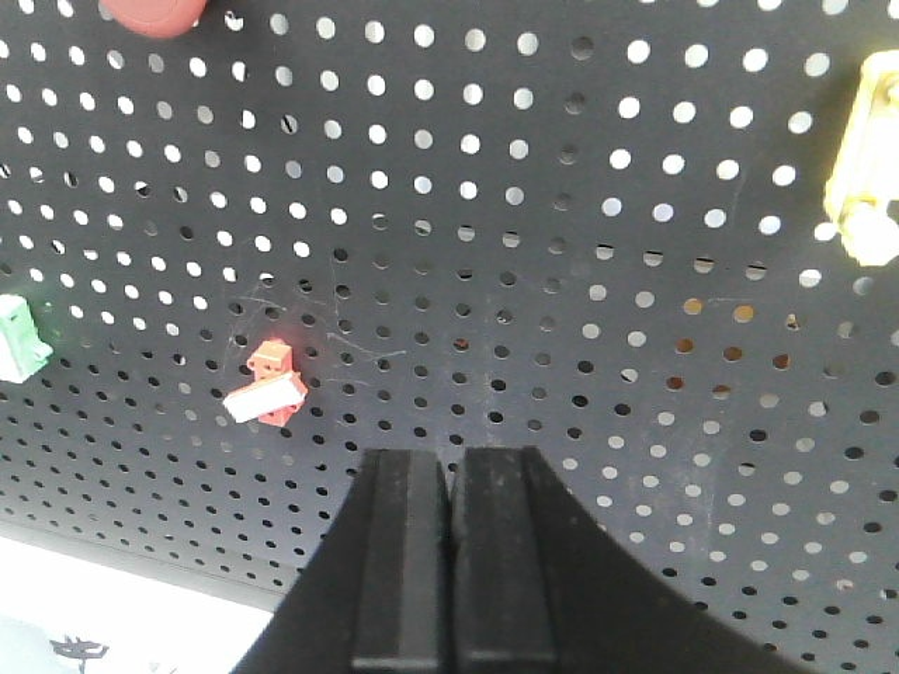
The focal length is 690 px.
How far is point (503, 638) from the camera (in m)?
0.07
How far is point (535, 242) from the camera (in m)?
0.24
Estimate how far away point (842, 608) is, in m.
0.28
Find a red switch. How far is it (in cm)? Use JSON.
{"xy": [268, 386], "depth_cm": 28.3}
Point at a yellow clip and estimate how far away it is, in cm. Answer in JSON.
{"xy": [864, 160], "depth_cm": 18.6}
